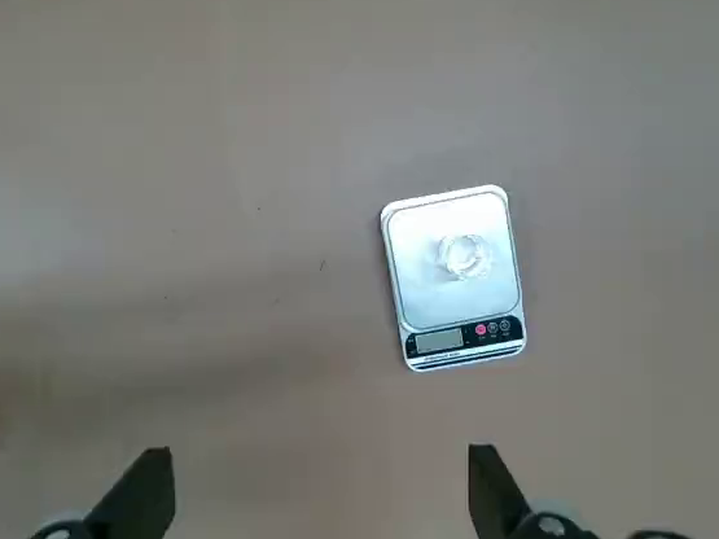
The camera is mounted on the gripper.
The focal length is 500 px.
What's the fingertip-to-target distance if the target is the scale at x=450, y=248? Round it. approx. 0.43 meters
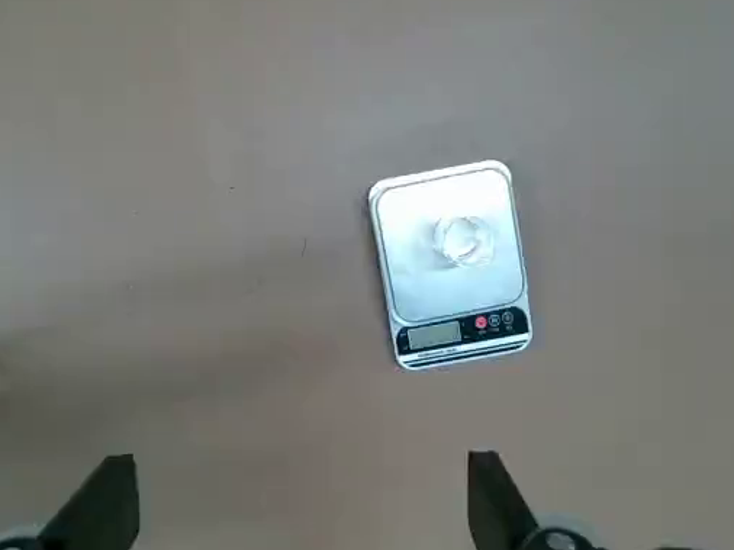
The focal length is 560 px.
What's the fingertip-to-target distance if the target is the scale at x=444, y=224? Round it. approx. 0.43 meters
